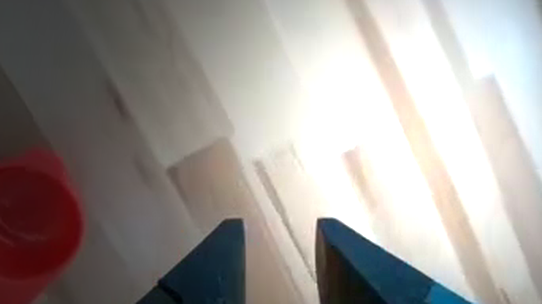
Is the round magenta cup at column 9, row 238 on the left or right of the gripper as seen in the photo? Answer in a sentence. Horizontally, the round magenta cup at column 9, row 238 is offset from the gripper to the left.
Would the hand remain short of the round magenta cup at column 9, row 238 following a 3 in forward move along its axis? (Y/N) Y
